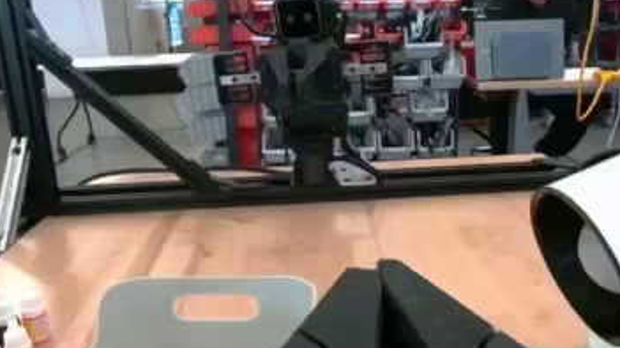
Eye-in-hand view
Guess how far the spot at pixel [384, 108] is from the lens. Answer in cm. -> Looks like 234.2 cm.
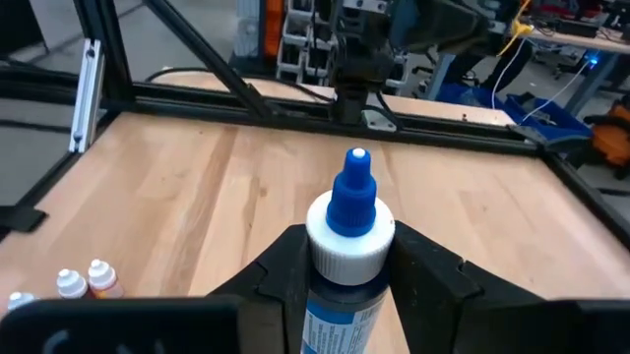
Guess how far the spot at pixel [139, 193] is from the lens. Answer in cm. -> Looks like 37.3 cm.
